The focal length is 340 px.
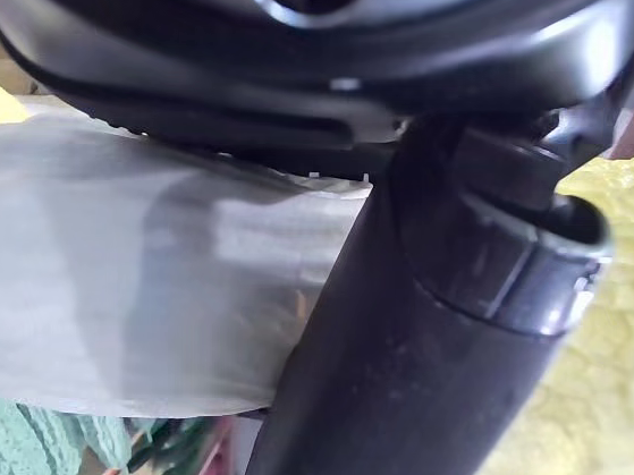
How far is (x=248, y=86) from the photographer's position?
0.143 ft

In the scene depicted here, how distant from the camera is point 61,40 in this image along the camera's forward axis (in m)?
0.044

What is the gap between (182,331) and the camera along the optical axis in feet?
0.249

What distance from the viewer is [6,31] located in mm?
56

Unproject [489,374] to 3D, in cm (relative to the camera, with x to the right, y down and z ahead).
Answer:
(2.5, 2.0, 4.8)

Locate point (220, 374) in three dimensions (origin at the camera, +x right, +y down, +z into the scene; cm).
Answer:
(-2.2, 3.1, 7.6)

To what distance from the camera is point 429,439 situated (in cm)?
5.2

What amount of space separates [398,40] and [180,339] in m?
0.071

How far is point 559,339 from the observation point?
1.86 inches

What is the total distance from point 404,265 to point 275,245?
0.037m

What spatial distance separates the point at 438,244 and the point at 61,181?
8.3cm

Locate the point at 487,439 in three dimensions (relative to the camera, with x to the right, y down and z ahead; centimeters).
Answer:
(2.8, 3.3, 5.3)

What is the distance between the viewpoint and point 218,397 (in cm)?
7.9

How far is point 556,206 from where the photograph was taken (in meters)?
0.049

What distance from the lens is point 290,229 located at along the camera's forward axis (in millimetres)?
80

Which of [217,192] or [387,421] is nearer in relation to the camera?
[387,421]

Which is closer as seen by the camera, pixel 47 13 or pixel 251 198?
pixel 47 13

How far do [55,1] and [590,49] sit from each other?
61 mm

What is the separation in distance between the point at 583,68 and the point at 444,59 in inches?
0.70

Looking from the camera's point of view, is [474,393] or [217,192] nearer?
[474,393]

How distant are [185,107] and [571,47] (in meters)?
0.049
